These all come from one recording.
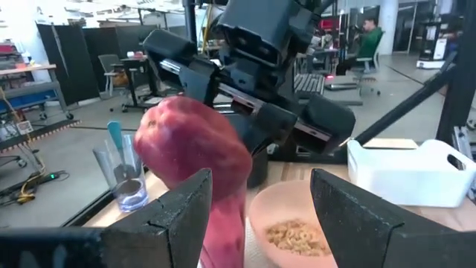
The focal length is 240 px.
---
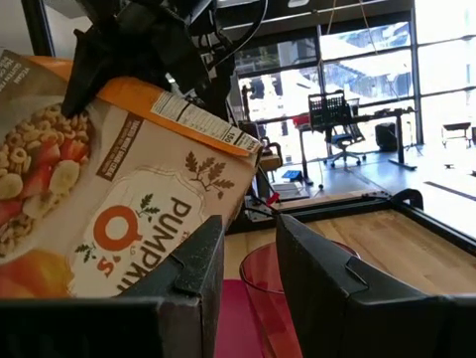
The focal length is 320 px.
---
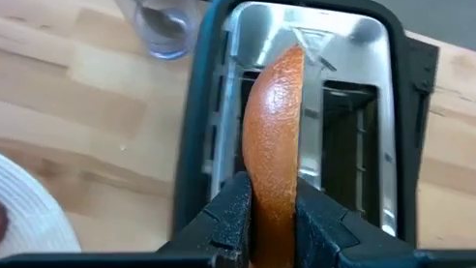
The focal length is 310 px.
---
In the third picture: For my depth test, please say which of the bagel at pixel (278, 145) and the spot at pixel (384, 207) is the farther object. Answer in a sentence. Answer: The spot at pixel (384, 207) is further away.
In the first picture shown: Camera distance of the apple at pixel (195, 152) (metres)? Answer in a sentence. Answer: It's roughly 0.14 metres from the lens.
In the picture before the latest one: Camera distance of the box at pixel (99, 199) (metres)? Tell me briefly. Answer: Depth: 0.27 metres.
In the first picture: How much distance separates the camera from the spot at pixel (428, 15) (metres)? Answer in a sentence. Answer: I'd say 4.25 metres.
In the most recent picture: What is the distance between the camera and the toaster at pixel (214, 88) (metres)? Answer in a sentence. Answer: I'd estimate 0.17 metres.
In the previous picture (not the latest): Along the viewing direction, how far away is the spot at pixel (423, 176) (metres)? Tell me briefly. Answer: About 3.73 metres from the camera.
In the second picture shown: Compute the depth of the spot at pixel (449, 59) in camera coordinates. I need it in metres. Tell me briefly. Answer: Somewhere near 4.03 metres.
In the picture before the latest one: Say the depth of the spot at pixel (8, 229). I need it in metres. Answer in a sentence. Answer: I'd say 0.27 metres.
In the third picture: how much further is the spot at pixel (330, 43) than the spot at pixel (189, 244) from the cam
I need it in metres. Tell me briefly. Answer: About 0.12 metres.
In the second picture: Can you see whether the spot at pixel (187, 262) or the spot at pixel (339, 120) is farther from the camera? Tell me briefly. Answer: Looks like the spot at pixel (339, 120).
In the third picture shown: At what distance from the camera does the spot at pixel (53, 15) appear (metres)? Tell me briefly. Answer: Looks like 0.36 metres.
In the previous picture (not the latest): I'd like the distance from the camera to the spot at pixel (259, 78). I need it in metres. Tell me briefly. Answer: About 4.33 metres from the camera.
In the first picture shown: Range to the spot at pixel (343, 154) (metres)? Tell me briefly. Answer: 0.60 metres.
